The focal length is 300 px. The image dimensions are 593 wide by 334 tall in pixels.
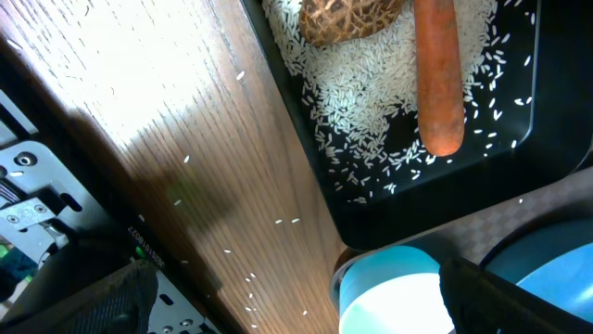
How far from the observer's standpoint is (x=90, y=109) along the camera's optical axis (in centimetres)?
19.0

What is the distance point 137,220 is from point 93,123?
3.06 inches

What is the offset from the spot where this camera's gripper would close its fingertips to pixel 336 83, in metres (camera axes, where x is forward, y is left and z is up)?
(0.103, -0.026, 0.089)

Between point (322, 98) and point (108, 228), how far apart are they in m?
0.170

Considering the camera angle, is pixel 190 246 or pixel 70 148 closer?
pixel 70 148

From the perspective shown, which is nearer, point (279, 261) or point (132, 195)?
point (132, 195)

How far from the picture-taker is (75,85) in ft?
0.597

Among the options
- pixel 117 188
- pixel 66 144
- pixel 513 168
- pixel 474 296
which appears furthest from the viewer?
pixel 513 168

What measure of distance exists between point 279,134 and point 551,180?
0.671ft

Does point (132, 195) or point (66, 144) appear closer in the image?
point (66, 144)

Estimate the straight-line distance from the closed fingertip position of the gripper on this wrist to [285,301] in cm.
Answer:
24.2

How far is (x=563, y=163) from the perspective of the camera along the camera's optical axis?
0.716 ft

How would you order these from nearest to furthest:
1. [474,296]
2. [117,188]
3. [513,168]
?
[474,296] < [117,188] < [513,168]

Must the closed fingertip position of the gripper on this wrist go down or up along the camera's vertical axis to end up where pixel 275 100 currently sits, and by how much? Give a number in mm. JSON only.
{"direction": "up", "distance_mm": 79}

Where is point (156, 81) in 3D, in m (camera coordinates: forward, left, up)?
(0.187, 0.089, 0.054)

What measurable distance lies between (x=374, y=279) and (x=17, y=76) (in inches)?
11.04

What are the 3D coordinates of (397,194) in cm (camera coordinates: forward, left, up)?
(25.3, -8.3, -2.2)

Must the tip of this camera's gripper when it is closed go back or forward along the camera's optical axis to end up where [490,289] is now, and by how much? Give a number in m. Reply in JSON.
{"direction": "back", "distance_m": 0.023}

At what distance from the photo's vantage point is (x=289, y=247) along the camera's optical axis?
10.77 inches

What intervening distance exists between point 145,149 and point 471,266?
0.204m

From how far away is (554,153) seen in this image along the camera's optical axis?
0.735 ft

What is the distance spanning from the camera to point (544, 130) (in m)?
0.228

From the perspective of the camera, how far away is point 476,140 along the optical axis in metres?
0.239

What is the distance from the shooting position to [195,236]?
253 millimetres

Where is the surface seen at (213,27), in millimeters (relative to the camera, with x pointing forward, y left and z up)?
(176, 50, 82)

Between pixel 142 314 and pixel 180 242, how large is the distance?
17.7cm

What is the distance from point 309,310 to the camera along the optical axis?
12.84 inches
